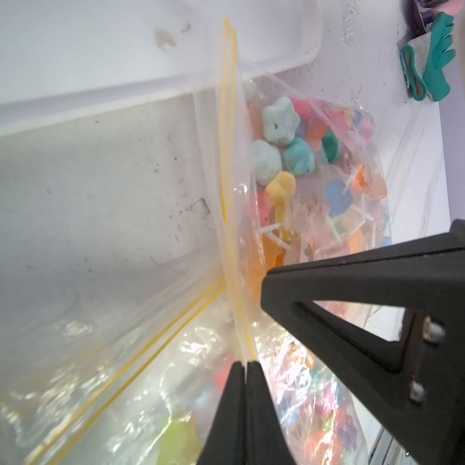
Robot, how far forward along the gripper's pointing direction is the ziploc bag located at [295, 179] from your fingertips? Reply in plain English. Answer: 8cm forward.
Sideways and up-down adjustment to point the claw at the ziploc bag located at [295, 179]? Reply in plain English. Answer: Move 3cm to the right and 4cm up to align with the ziploc bag located at [295, 179].
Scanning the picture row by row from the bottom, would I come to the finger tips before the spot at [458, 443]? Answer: No.
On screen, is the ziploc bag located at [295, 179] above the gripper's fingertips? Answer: Yes.
